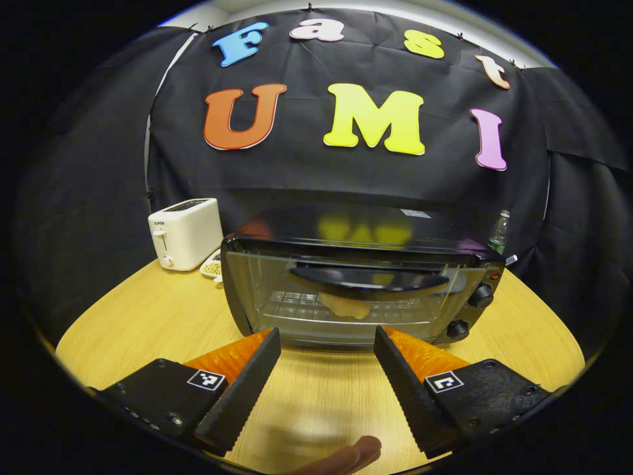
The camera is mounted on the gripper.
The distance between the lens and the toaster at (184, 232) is 38.8cm.
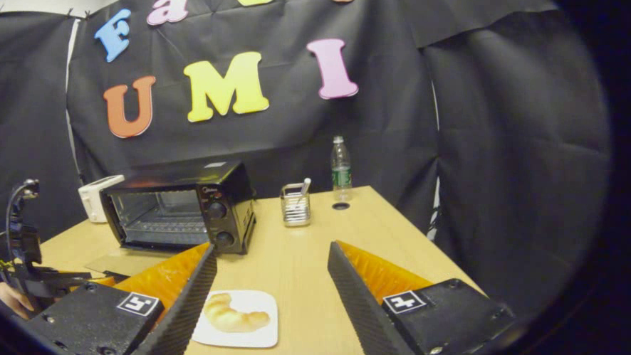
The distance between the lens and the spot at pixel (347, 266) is 12.0cm.
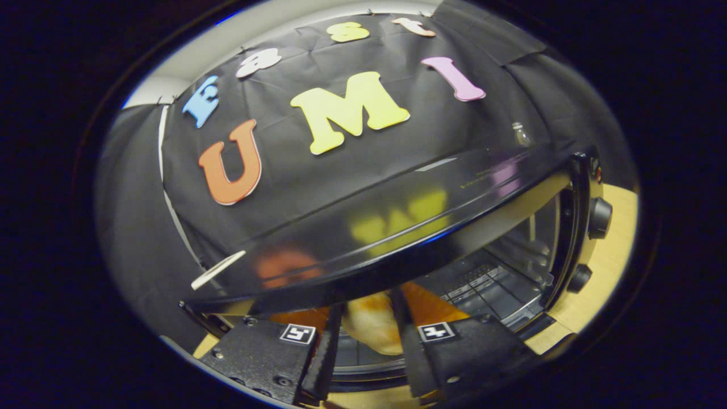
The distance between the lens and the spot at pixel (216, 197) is 52.1cm.
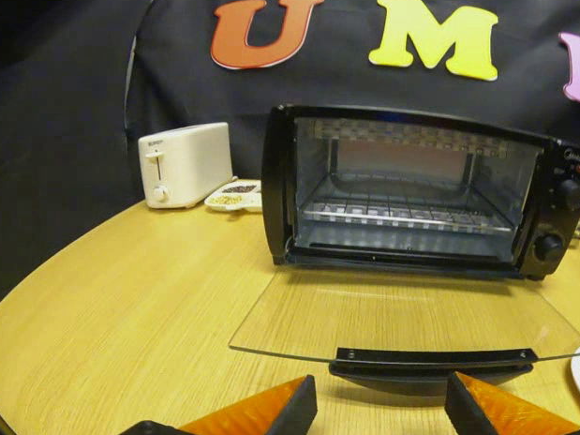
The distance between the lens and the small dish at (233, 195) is 53.2cm.
